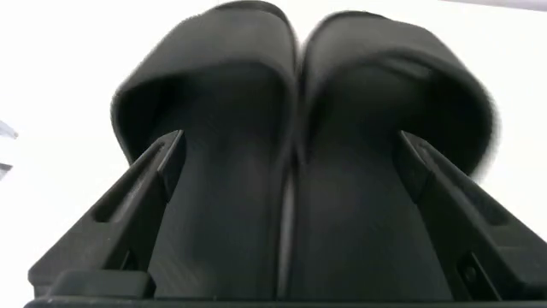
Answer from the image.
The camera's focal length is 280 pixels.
In the real scene, the spot at pixel (x=522, y=68) and the spot at pixel (x=498, y=52) are separated by 0.9 inches, point to point.
The spot at pixel (x=509, y=110) appears at a camera distance of 8.3 inches.
The spot at pixel (x=517, y=141) and the spot at pixel (x=498, y=52) differ in depth, and the closer of them is the spot at pixel (x=517, y=141).
In this image, the depth of the spot at pixel (x=471, y=50) is roughly 9.3 inches.
The camera sees the spot at pixel (x=522, y=108) at a depth of 8.3 inches.
The camera's distance to the spot at pixel (x=522, y=68) comes out to 8.8 inches.
From the spot at pixel (x=471, y=50) to the spot at pixel (x=517, y=141) it is 3.5 inches.
The vector from the spot at pixel (x=522, y=108) to the spot at pixel (x=509, y=110) has a length of 0.4 inches.
